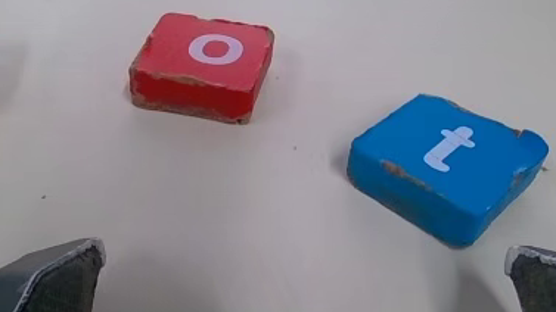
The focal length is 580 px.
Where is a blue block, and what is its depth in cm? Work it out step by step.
Pixel: (446, 167)
Edge pixels: (381, 121), (512, 201)
Span in pixels = sqrt((512 - 381)**2 + (201 - 121)**2) = 153 px
Actual span ~ 3.1 cm
Depth = focal length * actual span / span in pixels = 580 * 3.1 / 153 = 11.8 cm
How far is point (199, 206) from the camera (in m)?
0.124
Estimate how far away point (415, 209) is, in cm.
11.9
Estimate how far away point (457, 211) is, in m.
0.111
